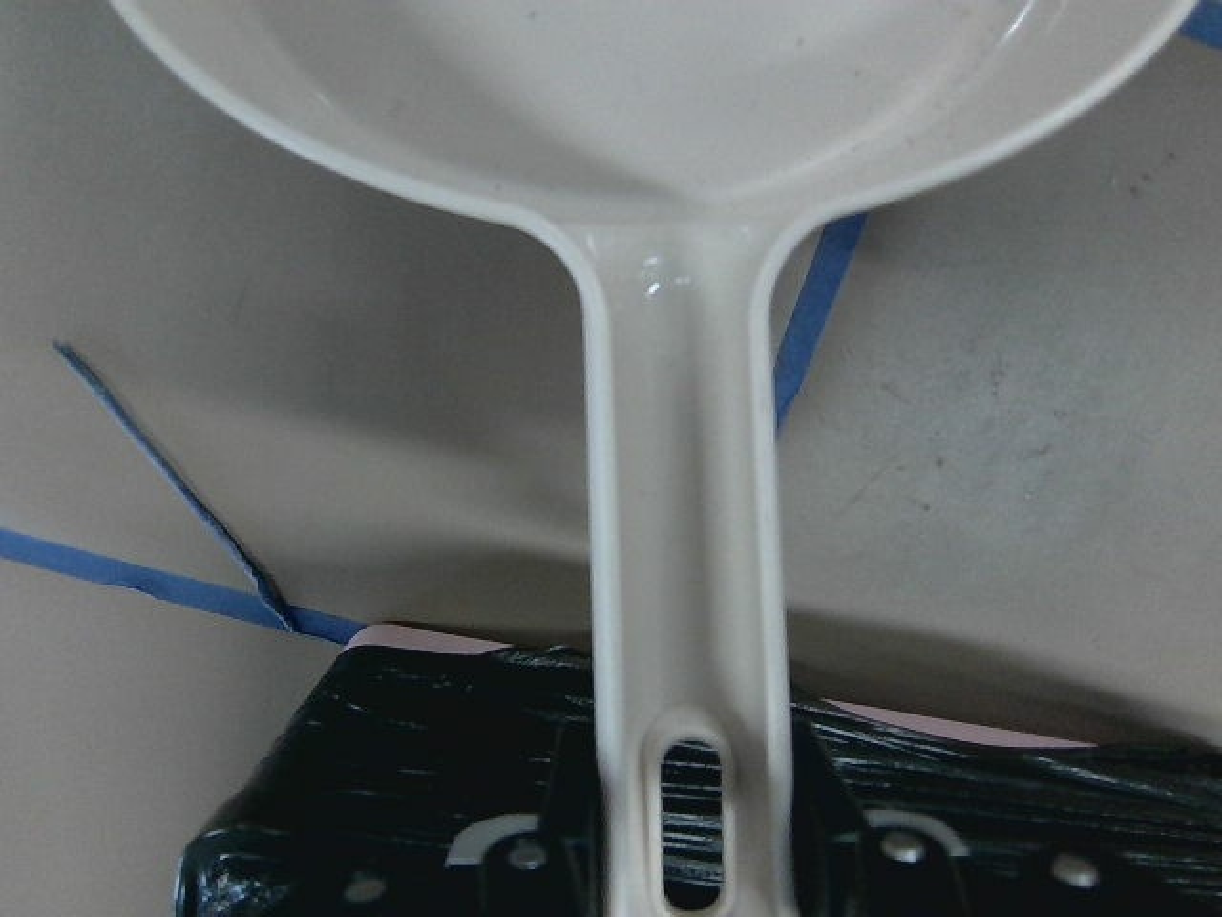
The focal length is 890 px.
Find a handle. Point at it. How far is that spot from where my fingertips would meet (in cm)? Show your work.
Where the fingertips would meet: pixel (684, 779), depth ≈ 16.0 cm
Handle: pixel (690, 602), depth ≈ 14.6 cm
Ahead = object depth - fingertip depth = 14.6 - 16.0 = -1.4 cm
Right of the fingertips ≈ 0.0 cm
Down from the fingertips ≈ -3.4 cm
Straight-line distance = √(ahead² + right² + down²) = √((-1.4)² + 0.0² + (-3.4)²) = 3.7 cm
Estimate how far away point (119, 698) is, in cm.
28.0
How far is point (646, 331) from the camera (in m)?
0.15
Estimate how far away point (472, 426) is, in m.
0.26
